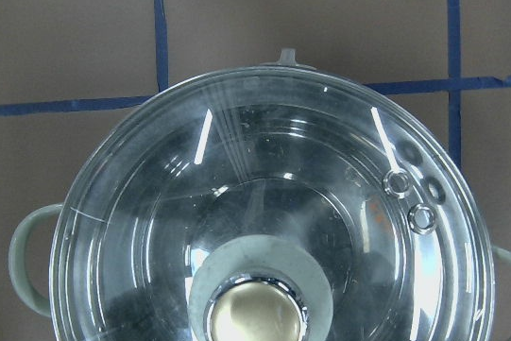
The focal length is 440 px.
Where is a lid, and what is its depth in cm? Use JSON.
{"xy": [313, 298], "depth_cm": 18.6}
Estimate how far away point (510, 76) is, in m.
0.35
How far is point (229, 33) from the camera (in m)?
0.36
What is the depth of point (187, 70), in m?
0.37
